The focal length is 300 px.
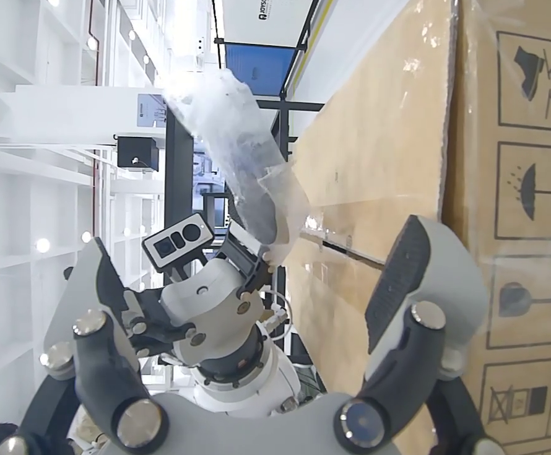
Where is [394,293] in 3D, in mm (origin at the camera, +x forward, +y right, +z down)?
(88, 34, 19)

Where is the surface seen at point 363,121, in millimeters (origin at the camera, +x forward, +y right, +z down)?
(164, 49, -58)

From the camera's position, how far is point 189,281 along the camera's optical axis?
22.3 cm

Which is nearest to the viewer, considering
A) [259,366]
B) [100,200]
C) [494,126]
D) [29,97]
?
[494,126]

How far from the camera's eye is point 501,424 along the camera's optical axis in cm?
10.6

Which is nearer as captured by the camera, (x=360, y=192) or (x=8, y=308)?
(x=360, y=192)

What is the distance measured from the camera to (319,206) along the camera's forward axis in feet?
0.837

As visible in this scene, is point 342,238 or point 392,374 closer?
point 392,374

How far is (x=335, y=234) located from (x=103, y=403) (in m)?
0.173

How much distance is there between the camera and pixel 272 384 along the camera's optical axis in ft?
0.912

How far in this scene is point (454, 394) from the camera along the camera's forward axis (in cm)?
7.8

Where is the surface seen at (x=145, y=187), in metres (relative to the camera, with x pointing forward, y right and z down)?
(4.831, -2.134, -0.632)

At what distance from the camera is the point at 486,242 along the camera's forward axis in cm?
9.9

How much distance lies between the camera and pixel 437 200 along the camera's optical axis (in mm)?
102

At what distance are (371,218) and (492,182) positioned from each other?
0.208 feet

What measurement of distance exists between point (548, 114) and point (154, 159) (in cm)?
408.2

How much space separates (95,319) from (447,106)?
12.6 centimetres

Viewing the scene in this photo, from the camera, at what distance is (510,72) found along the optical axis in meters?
0.093

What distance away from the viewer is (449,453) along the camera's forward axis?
6.9 centimetres

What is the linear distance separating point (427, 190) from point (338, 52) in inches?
101.08

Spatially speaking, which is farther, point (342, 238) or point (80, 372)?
point (342, 238)

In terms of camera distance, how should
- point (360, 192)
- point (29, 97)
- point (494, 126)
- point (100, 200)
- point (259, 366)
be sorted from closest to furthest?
point (494, 126), point (360, 192), point (259, 366), point (29, 97), point (100, 200)

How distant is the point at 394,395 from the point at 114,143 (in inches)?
164.52
